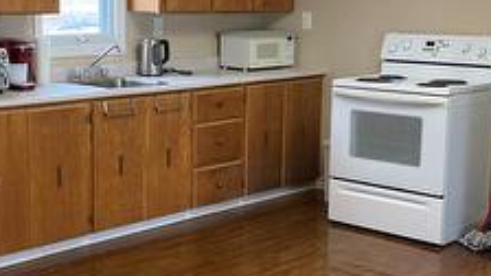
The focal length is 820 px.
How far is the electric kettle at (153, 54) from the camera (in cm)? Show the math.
Edge pixels: (153, 37), (153, 76)
Real size ≈ 24.9 cm
Size in the image = 76 − 37 = 39 px
Distance from the camera = focal length × real size / size in the image = 820 × 24.9 / 39 = 523.5 cm
